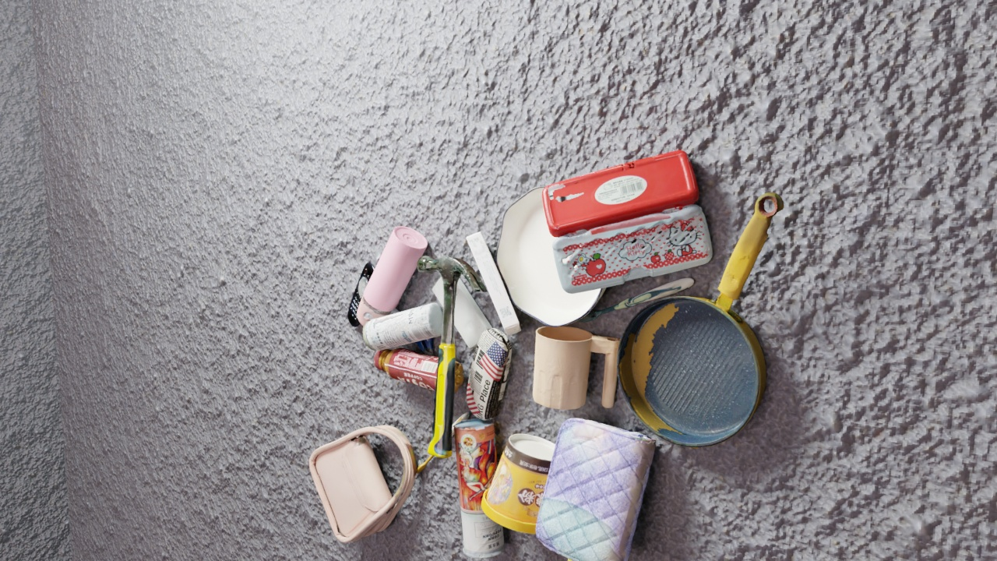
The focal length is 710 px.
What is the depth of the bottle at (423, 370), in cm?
124.9
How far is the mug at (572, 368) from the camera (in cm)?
104.1
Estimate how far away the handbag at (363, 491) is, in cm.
136.2
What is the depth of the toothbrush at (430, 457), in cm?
127.4
